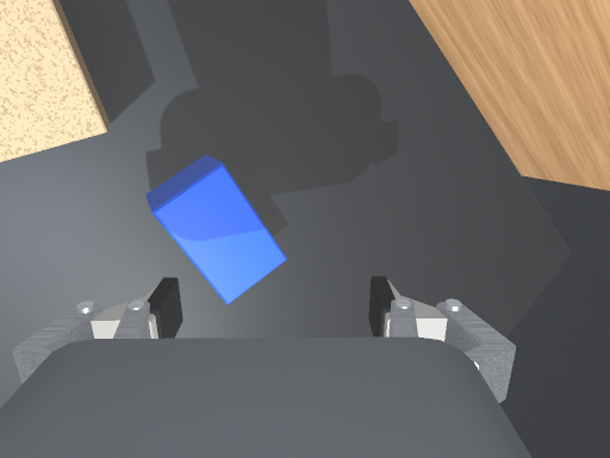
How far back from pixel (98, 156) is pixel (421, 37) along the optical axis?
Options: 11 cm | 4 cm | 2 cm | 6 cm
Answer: 6 cm
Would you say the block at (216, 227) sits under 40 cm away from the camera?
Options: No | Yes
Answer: Yes
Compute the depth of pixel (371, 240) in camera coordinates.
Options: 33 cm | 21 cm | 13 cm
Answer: 33 cm
